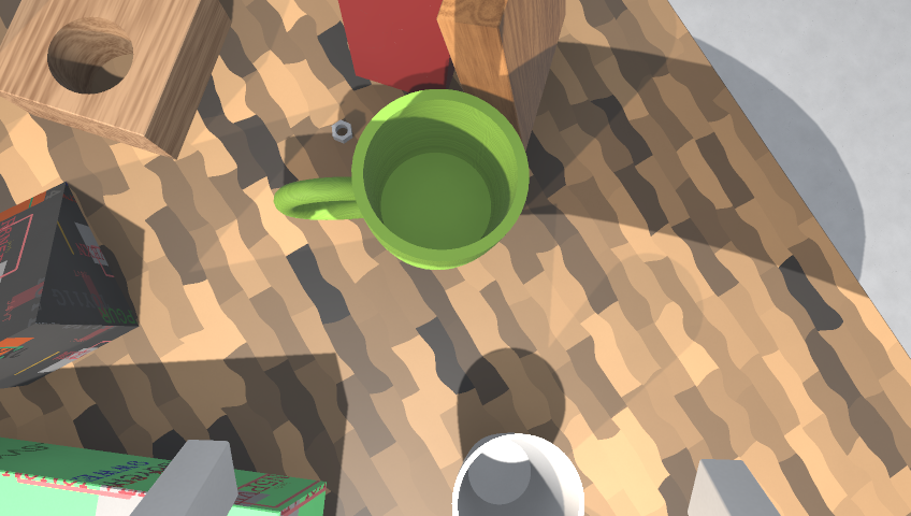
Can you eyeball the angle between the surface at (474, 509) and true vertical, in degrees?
11 deg

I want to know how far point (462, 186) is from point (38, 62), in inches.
7.9 inches

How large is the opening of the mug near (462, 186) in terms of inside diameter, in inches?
2.4 inches

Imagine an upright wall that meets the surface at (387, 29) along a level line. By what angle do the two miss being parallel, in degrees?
0 deg

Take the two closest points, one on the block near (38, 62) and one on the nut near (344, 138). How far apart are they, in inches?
2.7 inches

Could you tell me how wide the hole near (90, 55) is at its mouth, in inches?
1.5 inches

